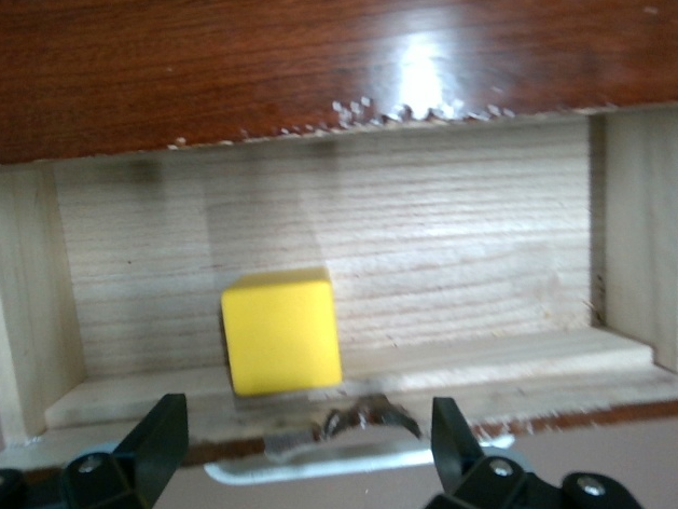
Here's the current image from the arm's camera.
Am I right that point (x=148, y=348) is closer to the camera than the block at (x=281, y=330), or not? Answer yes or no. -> no
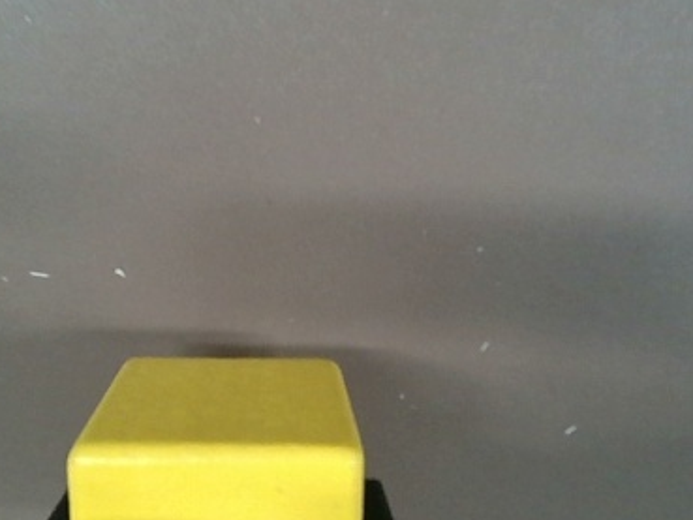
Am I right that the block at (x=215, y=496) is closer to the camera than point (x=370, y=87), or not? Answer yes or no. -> yes
